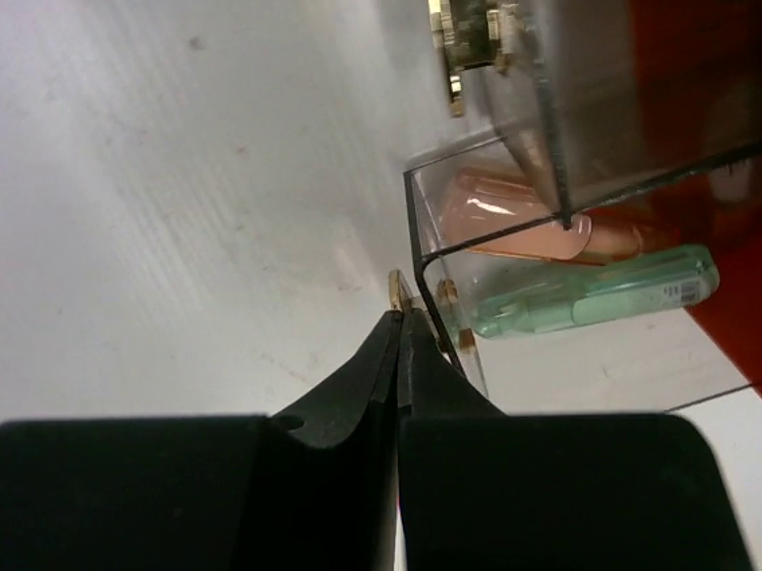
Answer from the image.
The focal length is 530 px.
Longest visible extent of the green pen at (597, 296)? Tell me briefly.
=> It measures roughly 83 mm.
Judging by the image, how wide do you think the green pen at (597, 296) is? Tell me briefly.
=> That'd be about 19 mm.
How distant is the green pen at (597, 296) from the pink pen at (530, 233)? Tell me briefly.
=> ~32 mm
